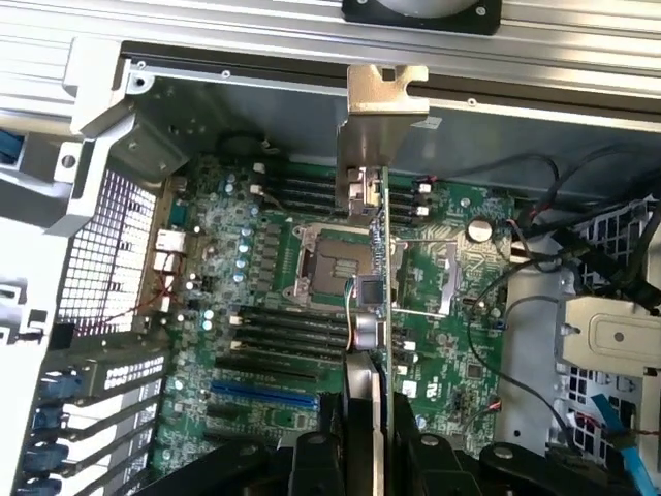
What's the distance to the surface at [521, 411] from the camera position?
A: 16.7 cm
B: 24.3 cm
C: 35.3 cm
C: 35.3 cm
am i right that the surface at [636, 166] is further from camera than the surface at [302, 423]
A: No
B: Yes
A: No
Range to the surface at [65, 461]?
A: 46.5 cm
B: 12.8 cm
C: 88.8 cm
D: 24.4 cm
D: 24.4 cm
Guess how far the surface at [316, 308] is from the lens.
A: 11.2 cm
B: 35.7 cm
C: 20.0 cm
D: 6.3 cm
B: 35.7 cm
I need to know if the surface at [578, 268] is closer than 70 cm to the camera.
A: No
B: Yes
B: Yes
